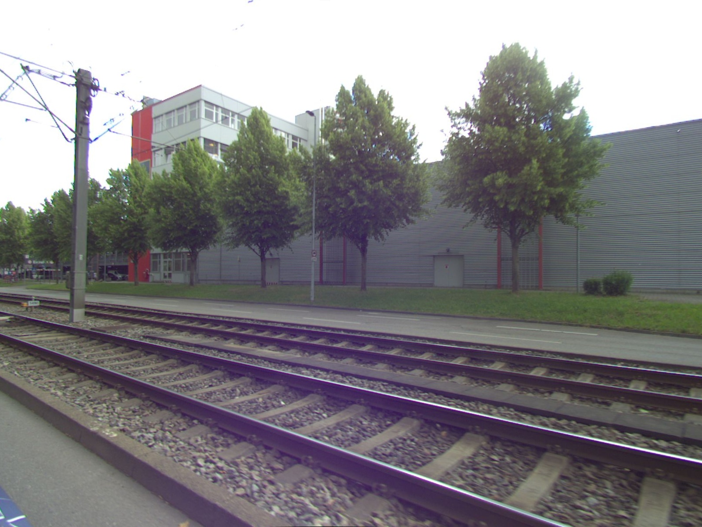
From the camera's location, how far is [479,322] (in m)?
16.8

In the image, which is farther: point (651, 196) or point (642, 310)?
point (651, 196)

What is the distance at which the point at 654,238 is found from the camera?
25.0 meters

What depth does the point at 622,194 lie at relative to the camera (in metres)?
25.9

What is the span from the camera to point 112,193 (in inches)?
1655

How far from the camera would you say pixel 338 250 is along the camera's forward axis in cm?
3722

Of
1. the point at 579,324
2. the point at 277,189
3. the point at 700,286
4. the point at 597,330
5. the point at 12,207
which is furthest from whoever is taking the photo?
the point at 12,207

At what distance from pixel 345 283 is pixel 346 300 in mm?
10660

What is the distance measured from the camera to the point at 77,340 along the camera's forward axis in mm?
9812

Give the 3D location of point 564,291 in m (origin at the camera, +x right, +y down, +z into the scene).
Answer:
(10.74, 1.38, 22.67)

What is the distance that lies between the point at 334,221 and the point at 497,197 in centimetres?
1004

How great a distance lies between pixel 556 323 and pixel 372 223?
454 inches

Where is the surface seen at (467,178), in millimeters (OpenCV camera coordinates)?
(5620, -3979, 21457)

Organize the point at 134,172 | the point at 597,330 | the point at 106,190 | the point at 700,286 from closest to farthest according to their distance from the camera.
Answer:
the point at 597,330
the point at 700,286
the point at 134,172
the point at 106,190

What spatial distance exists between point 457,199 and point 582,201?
560 centimetres

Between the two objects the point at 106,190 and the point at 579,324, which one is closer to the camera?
the point at 579,324

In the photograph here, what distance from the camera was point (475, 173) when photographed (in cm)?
2122

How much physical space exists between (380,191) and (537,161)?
9.06 metres

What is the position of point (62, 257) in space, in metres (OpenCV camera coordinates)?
(-33.56, -0.69, 49.23)

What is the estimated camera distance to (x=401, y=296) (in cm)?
2458

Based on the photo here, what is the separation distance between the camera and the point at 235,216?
102 ft

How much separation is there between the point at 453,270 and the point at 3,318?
25.8 metres

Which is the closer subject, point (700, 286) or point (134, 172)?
point (700, 286)
